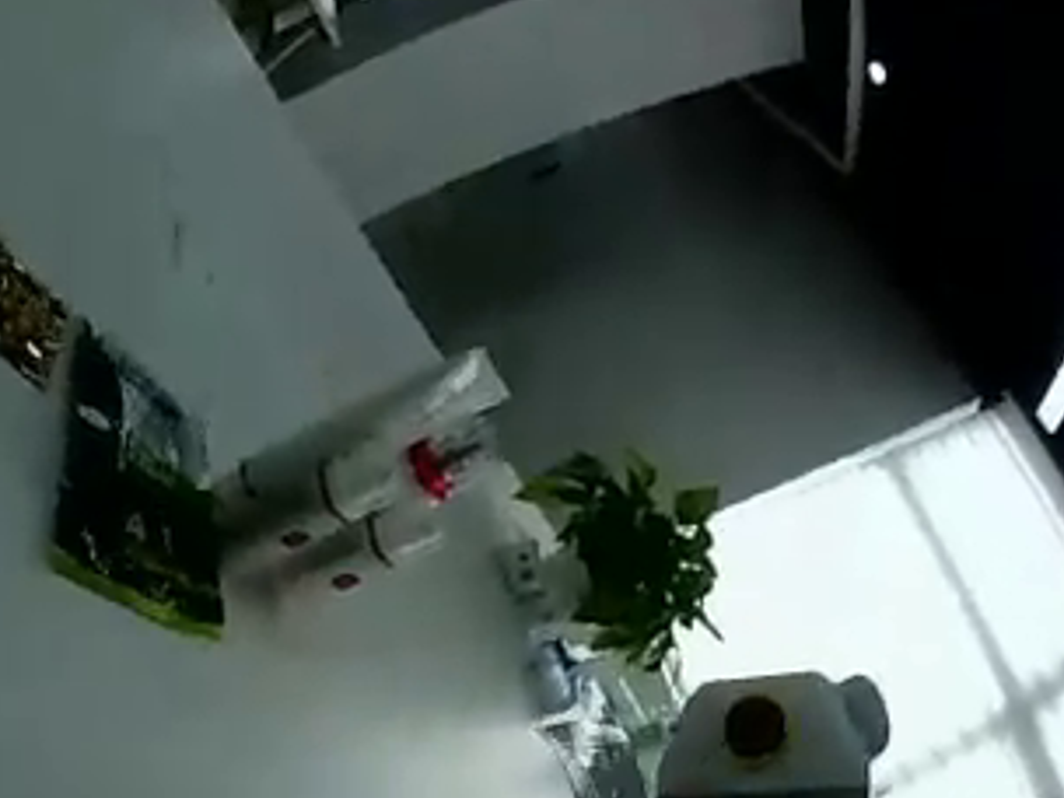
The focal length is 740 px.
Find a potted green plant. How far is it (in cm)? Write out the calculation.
Pixel: (631, 547)
Endpoints: (558, 558), (716, 565)
Span in pixels = sqrt((716 - 558)^2 + (565 - 558)^2) = 158 px
Physical span: about 26.5 cm
Distance from the camera = focal length * physical span / span in pixels = 740 * 26.5 / 158 = 124.1 cm
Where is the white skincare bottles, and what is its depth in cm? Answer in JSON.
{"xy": [355, 484], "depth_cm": 37.2}
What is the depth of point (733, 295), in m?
3.046
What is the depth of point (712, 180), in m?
3.319
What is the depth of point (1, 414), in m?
0.235
